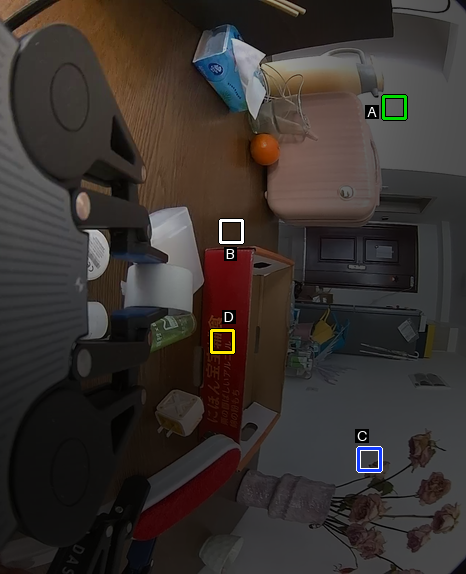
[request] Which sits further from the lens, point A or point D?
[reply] Point A
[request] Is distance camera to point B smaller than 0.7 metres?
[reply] Yes
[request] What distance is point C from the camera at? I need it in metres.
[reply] Around 0.91 metres
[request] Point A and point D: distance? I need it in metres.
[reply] Around 3.28 metres
